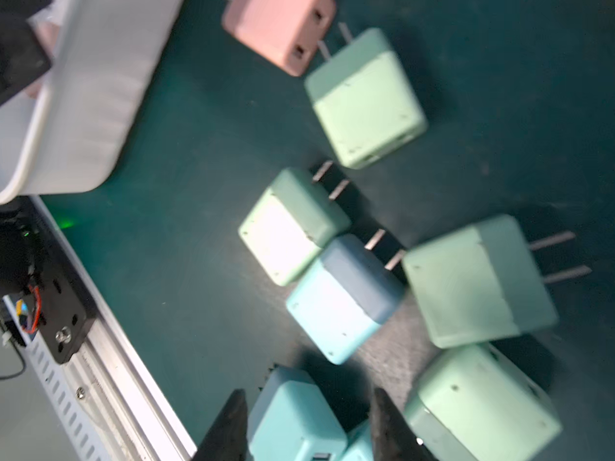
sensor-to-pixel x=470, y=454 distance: 13.4 centimetres.
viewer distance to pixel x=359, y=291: 15.0 centimetres.
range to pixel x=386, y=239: 17.0 centimetres.
